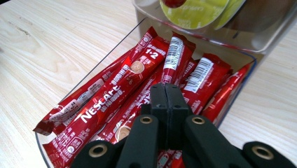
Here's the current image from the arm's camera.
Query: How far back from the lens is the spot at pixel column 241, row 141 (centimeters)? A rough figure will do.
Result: ~17 centimeters.
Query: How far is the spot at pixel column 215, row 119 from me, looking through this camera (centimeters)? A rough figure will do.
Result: ~11 centimeters.
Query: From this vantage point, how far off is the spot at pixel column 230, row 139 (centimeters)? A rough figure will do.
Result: ~17 centimeters.
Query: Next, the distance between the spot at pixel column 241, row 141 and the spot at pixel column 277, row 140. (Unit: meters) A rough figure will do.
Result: ~0.04 meters.
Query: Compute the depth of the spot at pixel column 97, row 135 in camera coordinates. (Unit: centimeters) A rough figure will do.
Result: ~13 centimeters.
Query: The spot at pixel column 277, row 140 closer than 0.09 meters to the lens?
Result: No.
